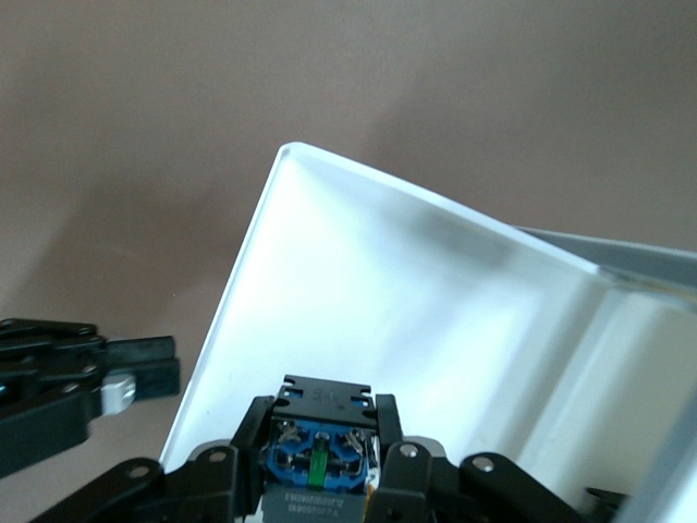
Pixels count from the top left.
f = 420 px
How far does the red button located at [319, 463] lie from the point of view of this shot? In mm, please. 128 mm.
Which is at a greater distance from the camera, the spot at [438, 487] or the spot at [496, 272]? The spot at [496, 272].
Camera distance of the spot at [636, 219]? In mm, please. 415 mm.
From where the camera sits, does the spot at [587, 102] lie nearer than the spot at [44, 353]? No.
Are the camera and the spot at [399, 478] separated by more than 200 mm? No.
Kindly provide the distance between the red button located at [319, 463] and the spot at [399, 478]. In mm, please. 34 mm.
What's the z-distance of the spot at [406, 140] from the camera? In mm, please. 388 mm.
